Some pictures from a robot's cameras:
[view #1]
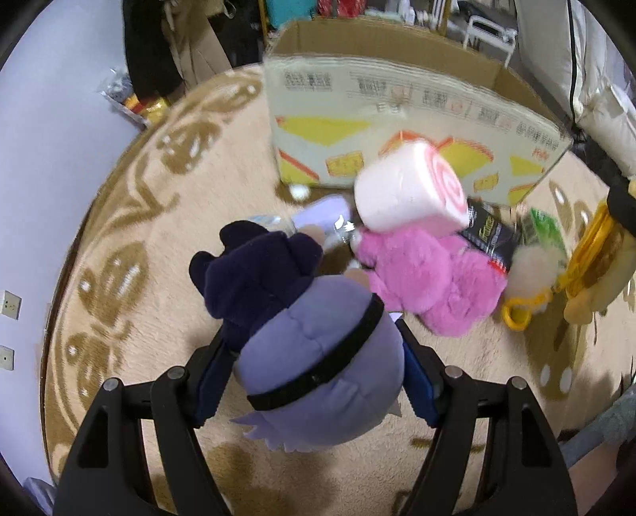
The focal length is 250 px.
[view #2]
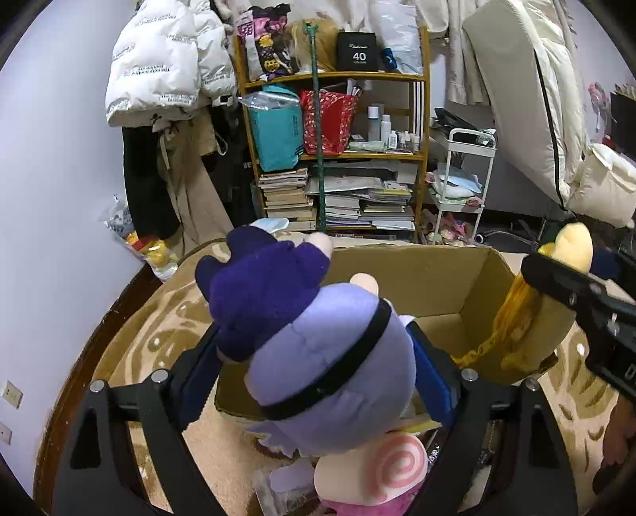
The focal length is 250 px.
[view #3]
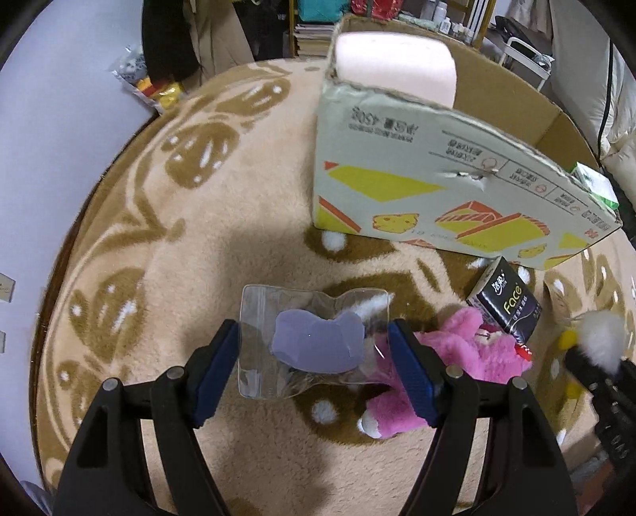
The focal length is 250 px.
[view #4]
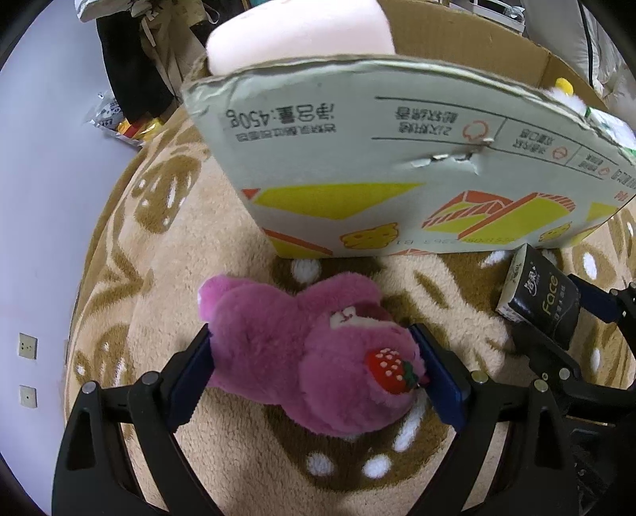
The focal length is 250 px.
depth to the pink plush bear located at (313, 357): 8.4 cm.
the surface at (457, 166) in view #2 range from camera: 91.0 cm.
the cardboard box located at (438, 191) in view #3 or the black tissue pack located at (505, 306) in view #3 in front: The cardboard box.
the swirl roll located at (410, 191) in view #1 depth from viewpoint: 11.9 cm.
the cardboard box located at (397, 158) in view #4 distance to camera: 6.2 cm.
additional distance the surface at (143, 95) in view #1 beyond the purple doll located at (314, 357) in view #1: 51.4 cm.
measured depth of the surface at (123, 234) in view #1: 20.2 cm.
